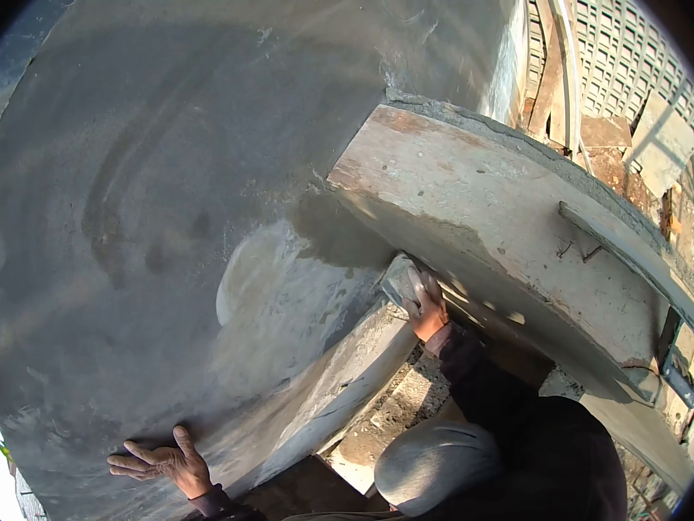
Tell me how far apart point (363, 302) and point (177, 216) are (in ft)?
1.43

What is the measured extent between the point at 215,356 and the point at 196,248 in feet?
0.47

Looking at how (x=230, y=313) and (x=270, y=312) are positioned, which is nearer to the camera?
(x=230, y=313)

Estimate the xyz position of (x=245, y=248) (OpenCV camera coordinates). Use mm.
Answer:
(-94, -12, 237)

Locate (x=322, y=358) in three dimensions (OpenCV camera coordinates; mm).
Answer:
(-50, 204, 528)

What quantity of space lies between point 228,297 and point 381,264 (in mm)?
329

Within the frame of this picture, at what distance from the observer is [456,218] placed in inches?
8.33

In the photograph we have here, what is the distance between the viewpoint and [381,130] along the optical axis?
0.26 meters

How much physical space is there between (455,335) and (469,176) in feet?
0.97

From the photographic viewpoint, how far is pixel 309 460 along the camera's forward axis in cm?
100.2

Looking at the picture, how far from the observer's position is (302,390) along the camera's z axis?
529mm

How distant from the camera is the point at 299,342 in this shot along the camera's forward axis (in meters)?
0.41

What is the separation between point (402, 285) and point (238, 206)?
0.34m

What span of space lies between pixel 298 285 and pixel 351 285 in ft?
0.48

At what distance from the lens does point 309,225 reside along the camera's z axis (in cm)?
30.0

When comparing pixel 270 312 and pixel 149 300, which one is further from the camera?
pixel 270 312

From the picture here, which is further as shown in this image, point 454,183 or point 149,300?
point 454,183

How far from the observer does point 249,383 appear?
34.7 cm

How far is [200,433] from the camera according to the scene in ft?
0.95

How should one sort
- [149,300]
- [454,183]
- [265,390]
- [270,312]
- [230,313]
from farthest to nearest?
[265,390] → [270,312] → [230,313] → [454,183] → [149,300]

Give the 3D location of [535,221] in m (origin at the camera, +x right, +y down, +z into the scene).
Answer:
(0.157, -0.035, 0.180)

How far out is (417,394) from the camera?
1.60 m

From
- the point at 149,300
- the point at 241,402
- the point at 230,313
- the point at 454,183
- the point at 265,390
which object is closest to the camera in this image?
the point at 149,300
